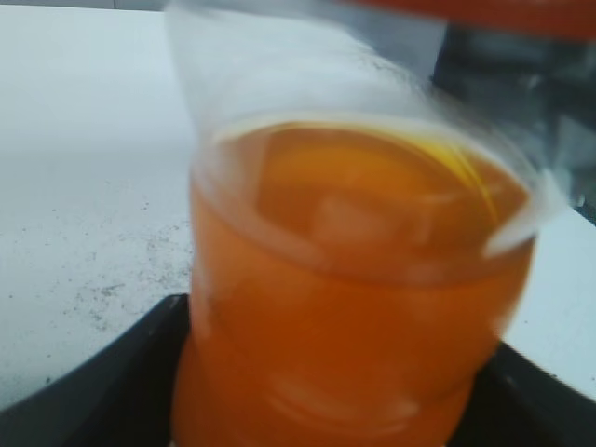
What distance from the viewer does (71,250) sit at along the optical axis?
0.18 m

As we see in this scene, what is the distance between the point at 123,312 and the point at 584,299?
0.18 meters

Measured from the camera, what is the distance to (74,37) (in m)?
0.38

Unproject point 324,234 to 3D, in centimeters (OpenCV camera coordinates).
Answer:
(1.2, 1.1, 20.1)

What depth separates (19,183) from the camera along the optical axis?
0.676 ft

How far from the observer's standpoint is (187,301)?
11.5 centimetres

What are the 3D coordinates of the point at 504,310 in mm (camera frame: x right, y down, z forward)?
(81, 40, 182)

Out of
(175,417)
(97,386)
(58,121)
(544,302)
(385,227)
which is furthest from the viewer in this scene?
(58,121)

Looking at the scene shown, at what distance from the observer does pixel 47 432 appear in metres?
0.06

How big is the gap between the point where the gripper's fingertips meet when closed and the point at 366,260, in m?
0.08

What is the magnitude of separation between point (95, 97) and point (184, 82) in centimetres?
6.3

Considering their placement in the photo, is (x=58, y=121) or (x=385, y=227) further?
(x=58, y=121)

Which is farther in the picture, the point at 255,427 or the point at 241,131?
the point at 241,131

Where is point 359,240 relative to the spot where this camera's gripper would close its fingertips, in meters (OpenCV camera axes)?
(0.025, -0.017, 0.081)

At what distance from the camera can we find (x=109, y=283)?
0.16 metres

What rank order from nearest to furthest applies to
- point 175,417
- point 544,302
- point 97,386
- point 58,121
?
1. point 97,386
2. point 175,417
3. point 544,302
4. point 58,121

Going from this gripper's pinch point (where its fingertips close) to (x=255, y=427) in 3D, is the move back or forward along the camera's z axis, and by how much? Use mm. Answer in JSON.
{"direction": "back", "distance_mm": 36}

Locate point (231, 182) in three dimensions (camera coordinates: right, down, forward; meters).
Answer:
(-0.032, -0.012, 0.223)

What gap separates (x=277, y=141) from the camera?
10.13 inches

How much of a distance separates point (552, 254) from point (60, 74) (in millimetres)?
312

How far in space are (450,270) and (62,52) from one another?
1.038 ft

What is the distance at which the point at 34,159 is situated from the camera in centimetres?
22.4

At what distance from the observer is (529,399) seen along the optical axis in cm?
7.3

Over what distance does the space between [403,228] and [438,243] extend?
0.055ft

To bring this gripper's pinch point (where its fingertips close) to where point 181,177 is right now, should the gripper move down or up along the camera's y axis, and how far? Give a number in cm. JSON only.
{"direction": "up", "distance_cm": 4.7}

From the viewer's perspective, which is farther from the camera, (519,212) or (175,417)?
(519,212)

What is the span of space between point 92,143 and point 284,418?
0.20 meters
